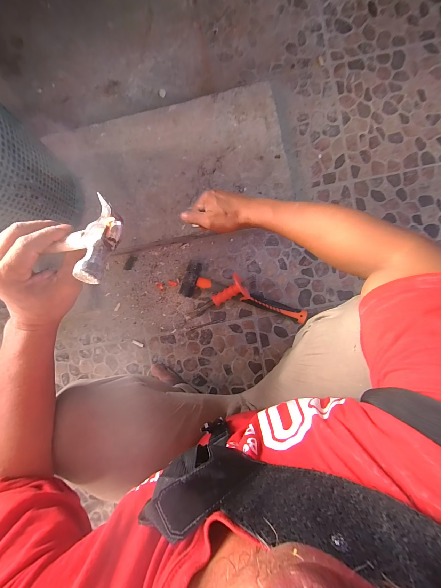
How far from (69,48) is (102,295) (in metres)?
0.71

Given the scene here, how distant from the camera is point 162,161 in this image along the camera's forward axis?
628 mm

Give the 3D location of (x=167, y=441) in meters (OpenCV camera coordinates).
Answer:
(-0.085, 0.237, 0.383)

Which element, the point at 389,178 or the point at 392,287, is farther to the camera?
the point at 389,178

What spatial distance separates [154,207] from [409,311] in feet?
1.94

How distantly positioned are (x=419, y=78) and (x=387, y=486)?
3.095 feet

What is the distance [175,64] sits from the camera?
2.240 ft

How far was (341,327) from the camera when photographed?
1.011 feet

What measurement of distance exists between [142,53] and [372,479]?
40.61 inches

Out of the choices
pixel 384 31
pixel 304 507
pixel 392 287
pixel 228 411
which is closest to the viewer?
pixel 304 507

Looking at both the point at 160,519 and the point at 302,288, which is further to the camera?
the point at 302,288

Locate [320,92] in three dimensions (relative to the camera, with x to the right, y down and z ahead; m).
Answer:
(0.276, -0.556, 0.656)

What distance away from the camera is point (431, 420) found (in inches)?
6.84

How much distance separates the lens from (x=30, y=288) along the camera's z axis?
252 millimetres

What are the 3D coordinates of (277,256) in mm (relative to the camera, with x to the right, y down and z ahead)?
(162, -108, 680)

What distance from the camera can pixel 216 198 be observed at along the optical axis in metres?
0.41

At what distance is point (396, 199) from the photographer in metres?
0.65

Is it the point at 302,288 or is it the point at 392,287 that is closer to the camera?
the point at 392,287

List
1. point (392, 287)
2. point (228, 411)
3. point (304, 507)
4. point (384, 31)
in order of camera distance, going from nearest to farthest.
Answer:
1. point (304, 507)
2. point (392, 287)
3. point (228, 411)
4. point (384, 31)

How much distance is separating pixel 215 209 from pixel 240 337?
402 millimetres

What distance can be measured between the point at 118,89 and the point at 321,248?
2.527ft

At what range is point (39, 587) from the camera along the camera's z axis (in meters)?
0.16

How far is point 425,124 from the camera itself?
0.65 metres
